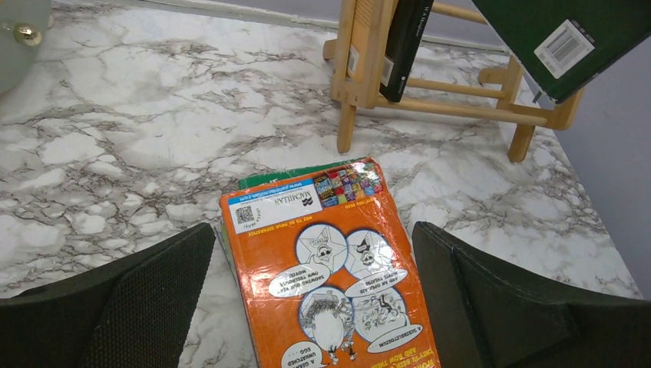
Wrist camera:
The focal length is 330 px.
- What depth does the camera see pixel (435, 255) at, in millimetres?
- Depth: 120 millimetres.
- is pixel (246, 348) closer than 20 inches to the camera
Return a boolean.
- true
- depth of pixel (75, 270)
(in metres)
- Estimated at 0.330 metres.
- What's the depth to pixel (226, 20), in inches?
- Pixel (226, 20) sits about 21.3 inches away.
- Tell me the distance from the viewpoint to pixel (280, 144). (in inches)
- Around 18.5 inches.
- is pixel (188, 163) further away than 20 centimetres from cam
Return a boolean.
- true
